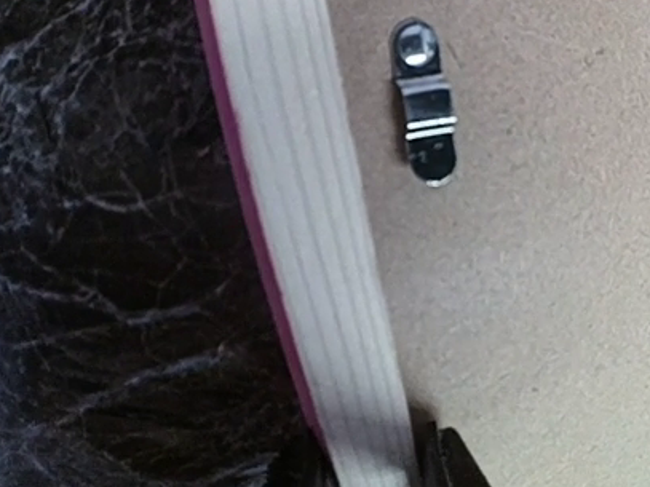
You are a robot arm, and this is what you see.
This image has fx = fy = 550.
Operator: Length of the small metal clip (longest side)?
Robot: 1.1 inches
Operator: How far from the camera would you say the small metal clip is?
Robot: 3.4 inches
